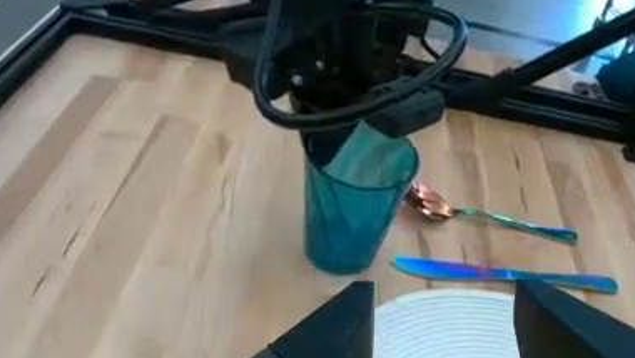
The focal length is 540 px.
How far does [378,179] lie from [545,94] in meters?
0.400

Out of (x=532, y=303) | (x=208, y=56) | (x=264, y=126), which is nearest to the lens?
(x=532, y=303)

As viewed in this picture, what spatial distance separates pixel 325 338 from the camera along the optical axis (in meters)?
0.077

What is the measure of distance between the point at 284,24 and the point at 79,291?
26.3 centimetres

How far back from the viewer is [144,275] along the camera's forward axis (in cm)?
44.7

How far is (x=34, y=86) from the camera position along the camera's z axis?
60.8 cm

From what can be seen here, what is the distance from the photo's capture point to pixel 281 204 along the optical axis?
0.522 meters

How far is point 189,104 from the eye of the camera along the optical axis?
621mm

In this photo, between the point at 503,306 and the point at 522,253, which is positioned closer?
the point at 503,306

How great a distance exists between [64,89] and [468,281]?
45.7 cm

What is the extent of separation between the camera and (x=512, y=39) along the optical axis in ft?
8.314

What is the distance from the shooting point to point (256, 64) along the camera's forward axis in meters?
0.328

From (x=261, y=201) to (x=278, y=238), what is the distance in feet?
0.157

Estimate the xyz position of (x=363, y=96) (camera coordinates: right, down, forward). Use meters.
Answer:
(0.032, -0.056, 0.371)

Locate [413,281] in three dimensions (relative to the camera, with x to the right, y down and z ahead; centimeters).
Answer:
(8.6, 9.2, 47.3)

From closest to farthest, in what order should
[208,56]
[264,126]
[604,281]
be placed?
[604,281] < [264,126] < [208,56]

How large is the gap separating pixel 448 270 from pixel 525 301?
1.321 ft

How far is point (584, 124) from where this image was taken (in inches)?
26.79

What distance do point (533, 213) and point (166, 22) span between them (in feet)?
1.647

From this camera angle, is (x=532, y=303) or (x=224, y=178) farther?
(x=224, y=178)

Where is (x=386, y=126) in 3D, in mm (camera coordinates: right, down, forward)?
(45, -33, 346)

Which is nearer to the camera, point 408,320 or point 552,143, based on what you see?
point 408,320

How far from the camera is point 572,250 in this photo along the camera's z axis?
526mm
